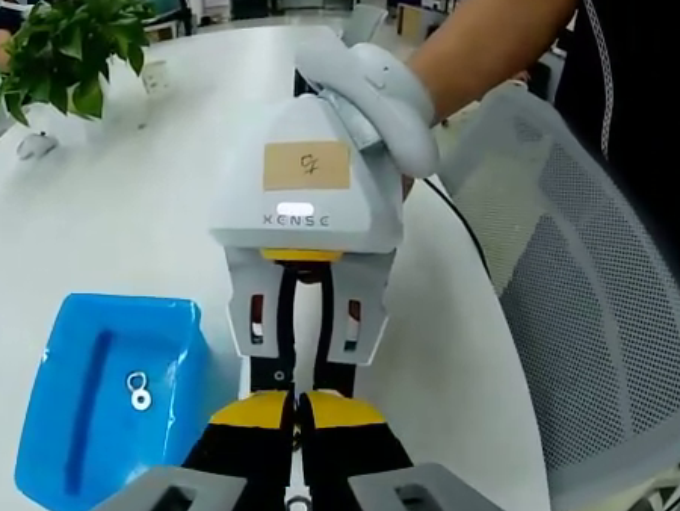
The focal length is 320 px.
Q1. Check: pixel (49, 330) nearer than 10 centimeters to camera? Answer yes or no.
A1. no

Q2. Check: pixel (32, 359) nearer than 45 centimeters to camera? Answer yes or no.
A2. yes

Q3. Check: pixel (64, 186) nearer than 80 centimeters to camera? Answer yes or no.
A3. yes

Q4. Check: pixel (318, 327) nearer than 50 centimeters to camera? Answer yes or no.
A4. yes

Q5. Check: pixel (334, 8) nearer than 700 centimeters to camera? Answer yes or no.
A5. yes

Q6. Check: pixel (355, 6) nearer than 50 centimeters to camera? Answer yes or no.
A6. no

